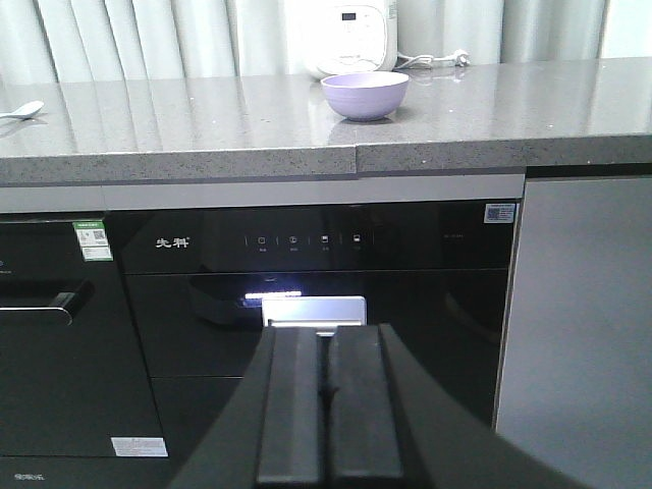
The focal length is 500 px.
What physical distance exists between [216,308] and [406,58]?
2.549 feet

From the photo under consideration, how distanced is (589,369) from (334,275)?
0.435 m

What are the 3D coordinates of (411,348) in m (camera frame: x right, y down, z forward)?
(0.137, 0.194, 0.817)

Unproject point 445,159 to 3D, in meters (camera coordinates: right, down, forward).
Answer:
(0.160, -0.093, 0.676)

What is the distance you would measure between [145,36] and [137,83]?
0.119 m

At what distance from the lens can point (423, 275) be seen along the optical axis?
30.17 inches

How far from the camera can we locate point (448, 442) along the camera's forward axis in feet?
0.233

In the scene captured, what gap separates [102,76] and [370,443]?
56.31 inches

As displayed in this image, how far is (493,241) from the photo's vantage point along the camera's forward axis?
73.7cm

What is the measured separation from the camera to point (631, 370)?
0.808 metres

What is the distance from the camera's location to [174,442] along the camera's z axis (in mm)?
948

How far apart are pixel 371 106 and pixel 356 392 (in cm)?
69.4

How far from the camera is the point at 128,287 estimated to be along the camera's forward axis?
2.650ft

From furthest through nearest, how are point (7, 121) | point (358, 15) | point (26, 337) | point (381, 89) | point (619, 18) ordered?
1. point (619, 18)
2. point (358, 15)
3. point (7, 121)
4. point (26, 337)
5. point (381, 89)

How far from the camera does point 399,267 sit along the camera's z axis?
76.3 centimetres

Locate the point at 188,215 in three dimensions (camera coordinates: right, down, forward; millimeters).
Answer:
(-204, -20, 751)

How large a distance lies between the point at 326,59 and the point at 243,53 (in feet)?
0.948

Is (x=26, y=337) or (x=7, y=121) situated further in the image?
(x=7, y=121)

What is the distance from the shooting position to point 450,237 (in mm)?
738

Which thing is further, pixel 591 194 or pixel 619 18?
pixel 619 18

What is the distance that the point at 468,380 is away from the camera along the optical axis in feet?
2.760

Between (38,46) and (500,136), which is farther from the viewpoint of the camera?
(38,46)

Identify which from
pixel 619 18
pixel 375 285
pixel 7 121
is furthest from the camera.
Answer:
pixel 619 18
